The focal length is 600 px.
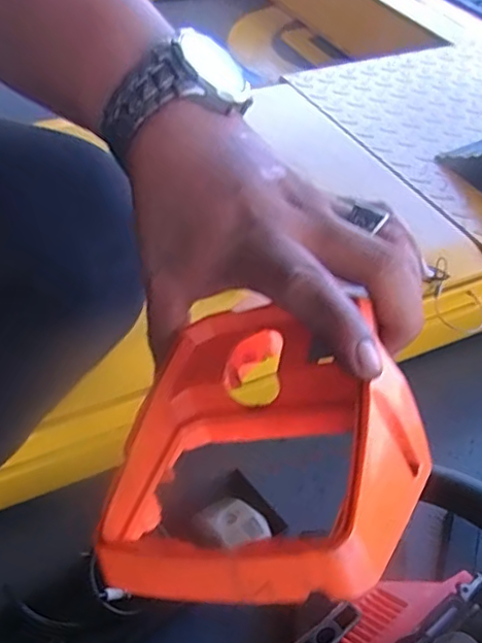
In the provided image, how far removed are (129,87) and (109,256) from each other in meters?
0.168

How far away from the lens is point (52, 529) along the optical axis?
1.986 ft

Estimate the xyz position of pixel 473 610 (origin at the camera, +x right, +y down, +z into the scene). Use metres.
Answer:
(0.159, 0.197, 0.369)

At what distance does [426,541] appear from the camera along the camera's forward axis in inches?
24.24

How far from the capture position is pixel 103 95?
324mm

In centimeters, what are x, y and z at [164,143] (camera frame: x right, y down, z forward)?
(-3.2, -7.1, 28.1)

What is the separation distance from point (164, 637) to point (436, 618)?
27.5 centimetres

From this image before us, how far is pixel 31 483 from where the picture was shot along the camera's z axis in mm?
568

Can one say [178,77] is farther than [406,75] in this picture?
No

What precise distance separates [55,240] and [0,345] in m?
0.081

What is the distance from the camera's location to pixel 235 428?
27.4cm

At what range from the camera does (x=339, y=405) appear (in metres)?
0.247

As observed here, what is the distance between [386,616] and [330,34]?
1.513m

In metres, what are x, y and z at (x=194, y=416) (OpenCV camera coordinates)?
(-0.022, 0.046, 0.279)

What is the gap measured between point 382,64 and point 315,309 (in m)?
0.901

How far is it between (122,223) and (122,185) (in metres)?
0.031

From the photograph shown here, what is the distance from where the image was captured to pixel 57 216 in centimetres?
44.2

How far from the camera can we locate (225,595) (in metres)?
0.196

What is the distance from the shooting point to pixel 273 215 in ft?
0.861
